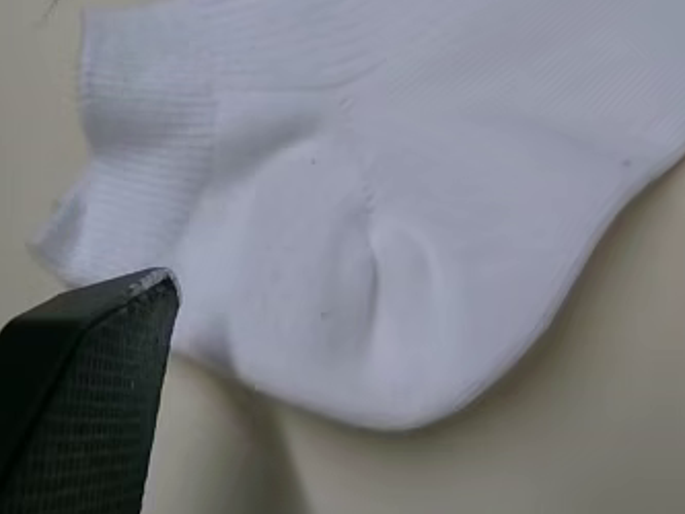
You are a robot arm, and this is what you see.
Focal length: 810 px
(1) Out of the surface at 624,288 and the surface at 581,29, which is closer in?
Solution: surface at 624,288
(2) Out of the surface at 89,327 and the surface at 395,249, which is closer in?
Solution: surface at 89,327
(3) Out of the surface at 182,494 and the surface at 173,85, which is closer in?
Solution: surface at 182,494
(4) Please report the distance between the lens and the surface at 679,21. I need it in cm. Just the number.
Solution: 13.0
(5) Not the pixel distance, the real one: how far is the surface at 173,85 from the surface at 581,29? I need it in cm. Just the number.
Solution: 7.1
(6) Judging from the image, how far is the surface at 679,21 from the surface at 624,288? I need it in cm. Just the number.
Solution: 5.1
